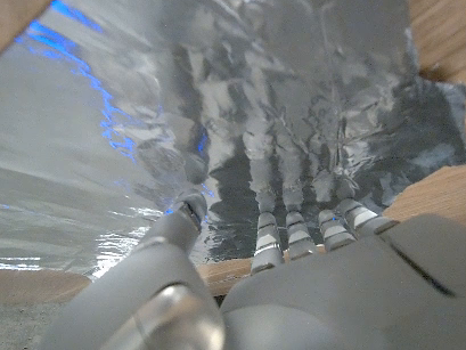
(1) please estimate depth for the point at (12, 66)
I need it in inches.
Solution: 3.4
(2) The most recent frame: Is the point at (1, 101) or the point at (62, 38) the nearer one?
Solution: point at (62, 38)
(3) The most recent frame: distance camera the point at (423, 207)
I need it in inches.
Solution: 7.9
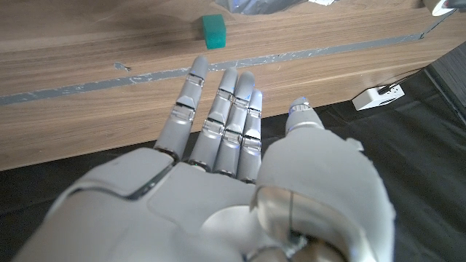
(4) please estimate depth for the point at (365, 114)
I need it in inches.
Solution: 24.3
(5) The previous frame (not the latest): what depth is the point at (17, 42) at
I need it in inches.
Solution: 3.2
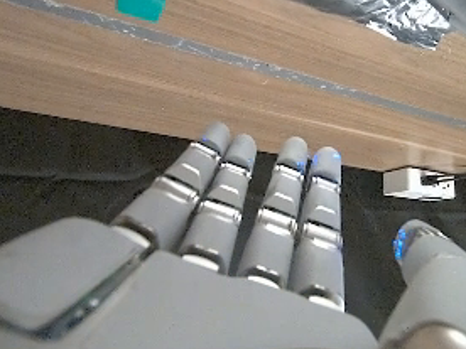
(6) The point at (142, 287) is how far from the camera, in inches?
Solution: 2.7
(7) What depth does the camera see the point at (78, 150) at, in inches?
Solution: 20.9
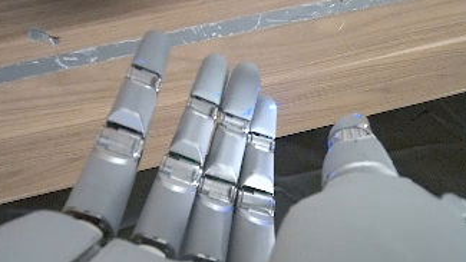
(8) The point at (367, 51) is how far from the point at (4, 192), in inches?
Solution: 20.7
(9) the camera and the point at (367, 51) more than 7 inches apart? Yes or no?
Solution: yes
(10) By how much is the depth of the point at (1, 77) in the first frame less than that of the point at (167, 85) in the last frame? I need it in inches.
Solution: 10.4
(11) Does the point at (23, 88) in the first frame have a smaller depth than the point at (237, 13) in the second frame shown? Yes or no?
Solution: yes
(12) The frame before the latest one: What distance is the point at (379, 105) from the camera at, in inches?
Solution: 16.7
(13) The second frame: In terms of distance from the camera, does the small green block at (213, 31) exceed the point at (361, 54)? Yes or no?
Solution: no
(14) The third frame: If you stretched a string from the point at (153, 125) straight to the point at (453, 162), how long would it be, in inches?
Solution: 20.8
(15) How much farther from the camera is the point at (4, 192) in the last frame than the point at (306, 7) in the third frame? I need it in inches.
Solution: 7.0
